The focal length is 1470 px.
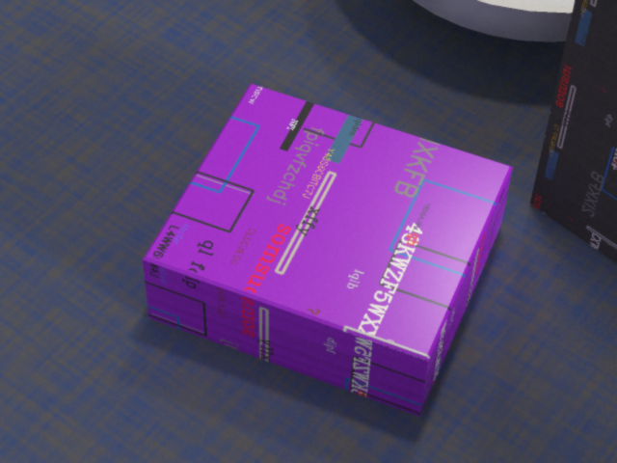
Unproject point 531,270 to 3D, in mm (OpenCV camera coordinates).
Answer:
(68, 12, 446)

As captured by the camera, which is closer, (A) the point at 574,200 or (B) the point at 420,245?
(B) the point at 420,245

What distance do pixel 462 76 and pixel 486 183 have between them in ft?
0.26

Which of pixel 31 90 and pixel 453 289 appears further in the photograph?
pixel 31 90

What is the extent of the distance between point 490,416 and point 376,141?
0.288 feet

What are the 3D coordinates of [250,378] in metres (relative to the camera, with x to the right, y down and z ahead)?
(-0.017, 0.042, 0.420)

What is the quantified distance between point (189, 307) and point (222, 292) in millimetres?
17

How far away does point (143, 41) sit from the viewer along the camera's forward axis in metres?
0.50

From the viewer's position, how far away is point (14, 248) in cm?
44.7

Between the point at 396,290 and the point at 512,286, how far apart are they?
5.4 cm

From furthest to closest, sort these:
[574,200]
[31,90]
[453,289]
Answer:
[31,90]
[574,200]
[453,289]

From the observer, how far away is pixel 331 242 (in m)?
0.41

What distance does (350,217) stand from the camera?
0.42 metres

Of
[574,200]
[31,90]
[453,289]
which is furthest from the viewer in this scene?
[31,90]

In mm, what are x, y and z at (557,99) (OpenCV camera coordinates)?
(72, -38, 423)

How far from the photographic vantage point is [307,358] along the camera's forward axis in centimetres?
41.3

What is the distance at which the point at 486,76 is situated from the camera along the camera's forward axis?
0.50 meters

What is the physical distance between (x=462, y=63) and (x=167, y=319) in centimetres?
14.4

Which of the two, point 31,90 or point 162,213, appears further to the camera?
point 31,90

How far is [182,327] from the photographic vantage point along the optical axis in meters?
0.43

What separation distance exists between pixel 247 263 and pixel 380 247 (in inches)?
1.49

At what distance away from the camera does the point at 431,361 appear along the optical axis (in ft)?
1.30

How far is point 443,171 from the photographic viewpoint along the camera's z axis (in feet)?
1.41
